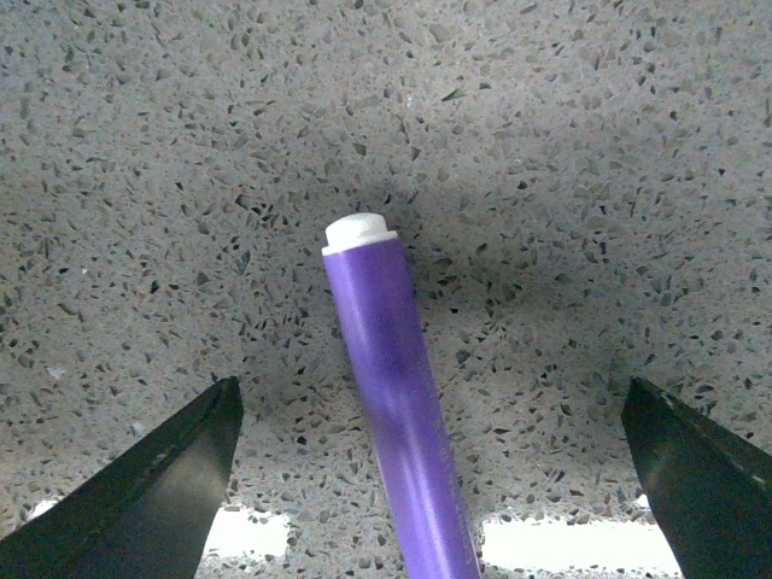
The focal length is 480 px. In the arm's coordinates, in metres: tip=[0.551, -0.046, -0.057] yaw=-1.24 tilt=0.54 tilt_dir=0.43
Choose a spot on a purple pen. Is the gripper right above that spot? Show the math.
Purple pen: at (366, 264)
Where the gripper would land: (428, 397)
Error right in the picture: about -0.013 m
Error up in the picture: about 0.027 m
Picture right, in the arm's axes = (cos(yaw), sin(yaw)) = (cos(-1.24), sin(-1.24)) = (0.325, -0.946)
Picture up, in the arm's axes = (-sin(yaw), cos(yaw)) = (0.946, 0.325)
Move = error right * picture right + error up * picture up = -0.013 * (0.325, -0.946) + 0.027 * (0.946, 0.325) = (0.021, 0.021) m
Goal = tip + move = (0.551, -0.046) + (0.021, 0.021) = (0.572, -0.025) m
Distance to move = sqrt(0.021^2 + 0.021^2) = 0.030 m
Lined up (within 0.02 m)? 0.030 >= 0.02, so no
